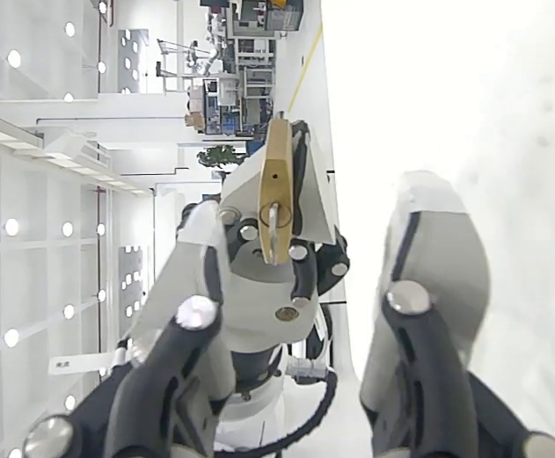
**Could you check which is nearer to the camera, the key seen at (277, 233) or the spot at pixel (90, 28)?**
the key seen at (277, 233)

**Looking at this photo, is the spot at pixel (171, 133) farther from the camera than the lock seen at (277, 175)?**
yes

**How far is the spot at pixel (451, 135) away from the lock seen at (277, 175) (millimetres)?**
195 millimetres

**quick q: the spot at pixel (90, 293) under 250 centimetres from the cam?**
no

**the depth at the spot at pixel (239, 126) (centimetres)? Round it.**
541 centimetres

